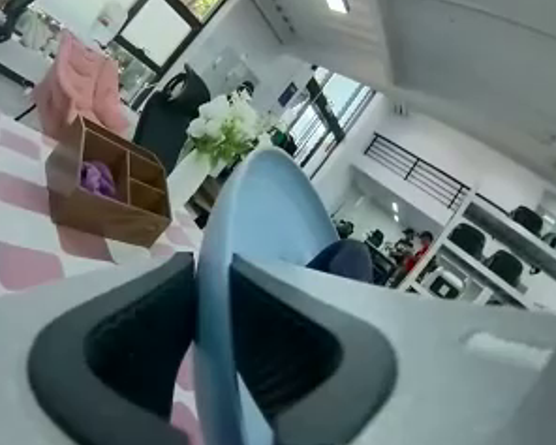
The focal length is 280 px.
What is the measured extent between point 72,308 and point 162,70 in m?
3.852

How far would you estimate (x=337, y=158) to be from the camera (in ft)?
16.634

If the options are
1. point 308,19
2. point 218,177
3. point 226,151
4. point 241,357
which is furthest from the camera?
point 218,177

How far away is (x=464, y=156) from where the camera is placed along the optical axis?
4455mm

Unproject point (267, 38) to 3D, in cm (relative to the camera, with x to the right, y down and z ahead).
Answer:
(-5.0, -265.9, 360.5)

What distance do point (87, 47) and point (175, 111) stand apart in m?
1.620

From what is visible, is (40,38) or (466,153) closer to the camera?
(40,38)

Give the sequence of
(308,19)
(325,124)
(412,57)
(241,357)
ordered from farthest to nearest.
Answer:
(325,124)
(308,19)
(412,57)
(241,357)

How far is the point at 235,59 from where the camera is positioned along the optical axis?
300.0cm

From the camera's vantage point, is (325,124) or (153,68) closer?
(153,68)

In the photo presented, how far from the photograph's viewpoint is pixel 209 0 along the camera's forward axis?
2.840m

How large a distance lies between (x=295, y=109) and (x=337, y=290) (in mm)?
5068

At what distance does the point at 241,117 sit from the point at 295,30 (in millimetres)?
4119

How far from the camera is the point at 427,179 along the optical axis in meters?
4.746

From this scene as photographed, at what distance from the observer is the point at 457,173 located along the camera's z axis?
4.528 m

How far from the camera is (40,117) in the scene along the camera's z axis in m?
1.417

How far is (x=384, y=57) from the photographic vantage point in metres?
2.686

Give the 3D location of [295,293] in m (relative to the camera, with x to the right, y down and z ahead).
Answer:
(0.006, 0.022, 0.093)

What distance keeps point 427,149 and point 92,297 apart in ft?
17.934

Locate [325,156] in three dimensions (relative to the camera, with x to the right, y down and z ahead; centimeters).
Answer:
(87.0, -112.0, 505.0)

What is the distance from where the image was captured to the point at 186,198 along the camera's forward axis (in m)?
0.659

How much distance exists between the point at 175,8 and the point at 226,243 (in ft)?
12.377
